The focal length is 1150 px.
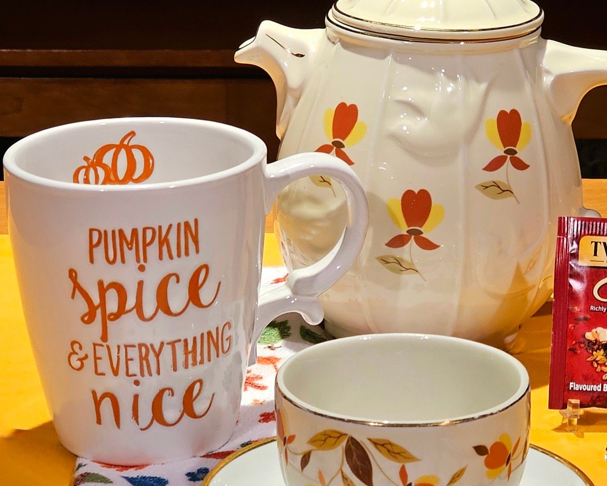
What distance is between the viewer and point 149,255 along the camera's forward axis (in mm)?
538

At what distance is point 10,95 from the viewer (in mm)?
1526

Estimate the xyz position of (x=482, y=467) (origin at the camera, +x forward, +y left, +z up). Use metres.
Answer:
(0.45, -0.07, -0.09)

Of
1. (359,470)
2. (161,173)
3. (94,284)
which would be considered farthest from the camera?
(161,173)

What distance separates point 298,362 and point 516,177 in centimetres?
21

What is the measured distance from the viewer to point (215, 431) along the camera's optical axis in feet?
1.95

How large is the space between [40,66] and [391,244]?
960 millimetres

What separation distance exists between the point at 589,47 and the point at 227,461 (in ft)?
3.53

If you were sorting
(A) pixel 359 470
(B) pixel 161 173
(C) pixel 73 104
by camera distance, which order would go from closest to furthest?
(A) pixel 359 470 < (B) pixel 161 173 < (C) pixel 73 104

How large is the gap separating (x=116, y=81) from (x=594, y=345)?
101 centimetres

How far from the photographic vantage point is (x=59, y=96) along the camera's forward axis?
1.52 meters

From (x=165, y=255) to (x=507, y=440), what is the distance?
0.18m

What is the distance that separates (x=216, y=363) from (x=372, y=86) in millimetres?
188

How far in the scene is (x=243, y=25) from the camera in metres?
1.60

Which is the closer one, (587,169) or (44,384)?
(44,384)

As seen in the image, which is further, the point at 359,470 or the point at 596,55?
the point at 596,55

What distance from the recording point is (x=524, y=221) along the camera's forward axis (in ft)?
2.15

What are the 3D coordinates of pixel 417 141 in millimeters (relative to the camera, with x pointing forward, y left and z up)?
(647, -64, 57)

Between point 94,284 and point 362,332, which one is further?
point 362,332

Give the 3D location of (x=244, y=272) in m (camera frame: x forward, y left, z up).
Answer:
(0.58, 0.03, -0.01)

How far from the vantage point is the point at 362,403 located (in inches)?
21.0

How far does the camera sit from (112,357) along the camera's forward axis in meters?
0.56

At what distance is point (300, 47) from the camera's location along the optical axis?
71cm
